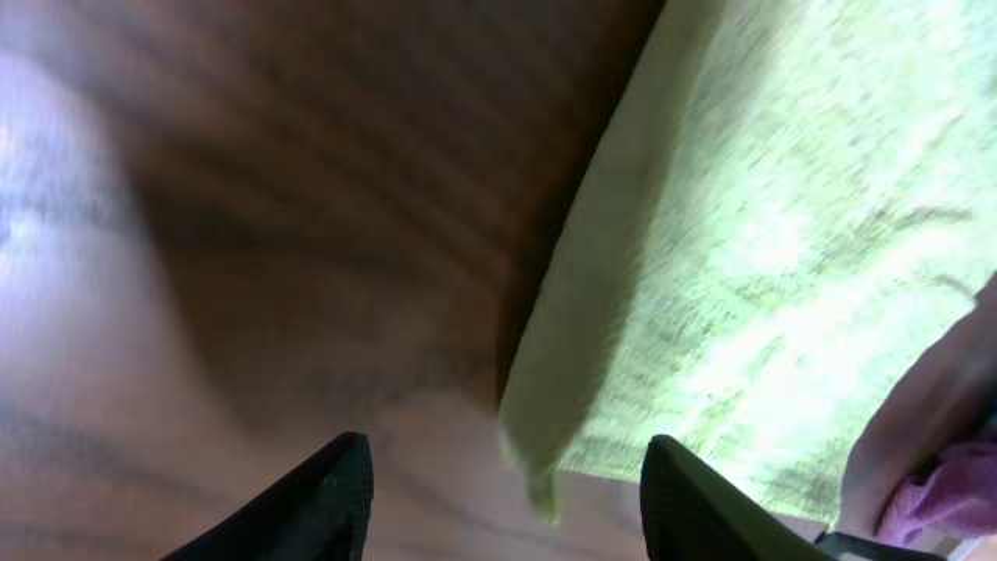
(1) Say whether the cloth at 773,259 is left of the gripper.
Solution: No
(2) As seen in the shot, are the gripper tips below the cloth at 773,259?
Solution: Yes
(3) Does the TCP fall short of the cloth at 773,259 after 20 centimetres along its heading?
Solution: No
